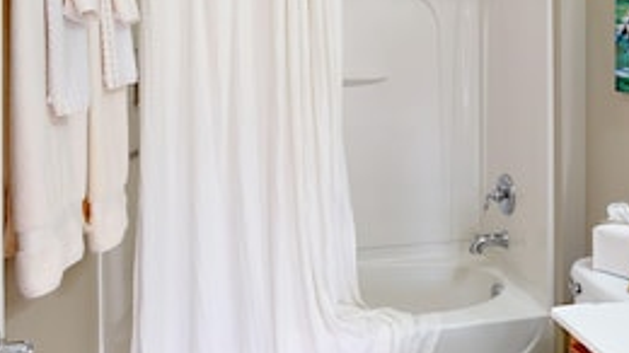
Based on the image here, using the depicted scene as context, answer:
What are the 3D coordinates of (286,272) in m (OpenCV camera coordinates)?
(-0.07, 0.32, 2.24)

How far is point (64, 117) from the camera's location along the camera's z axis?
1.56 metres

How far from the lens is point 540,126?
2447 mm

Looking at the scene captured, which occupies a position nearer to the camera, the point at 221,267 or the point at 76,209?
the point at 76,209

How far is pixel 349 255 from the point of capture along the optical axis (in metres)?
2.35

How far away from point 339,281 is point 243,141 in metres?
0.59

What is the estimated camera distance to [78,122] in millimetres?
1670

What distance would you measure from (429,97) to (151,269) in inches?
64.3

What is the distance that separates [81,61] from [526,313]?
172 centimetres

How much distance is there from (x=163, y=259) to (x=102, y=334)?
0.33m

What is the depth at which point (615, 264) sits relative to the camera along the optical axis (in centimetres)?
185

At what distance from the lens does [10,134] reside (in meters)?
1.40

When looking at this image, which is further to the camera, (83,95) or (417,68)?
(417,68)

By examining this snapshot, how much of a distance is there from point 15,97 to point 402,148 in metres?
2.11

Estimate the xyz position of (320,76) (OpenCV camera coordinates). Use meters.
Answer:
(0.04, -0.33, 2.24)

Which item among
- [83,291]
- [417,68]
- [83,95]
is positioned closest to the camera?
[83,95]

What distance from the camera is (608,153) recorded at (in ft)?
7.06

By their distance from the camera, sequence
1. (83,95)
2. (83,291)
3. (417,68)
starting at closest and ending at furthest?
(83,95) < (83,291) < (417,68)

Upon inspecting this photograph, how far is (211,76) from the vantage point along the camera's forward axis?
222cm

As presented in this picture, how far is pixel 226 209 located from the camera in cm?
224

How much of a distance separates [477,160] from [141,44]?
5.61 feet

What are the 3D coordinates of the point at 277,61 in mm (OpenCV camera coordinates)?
(-103, -372, 2231)
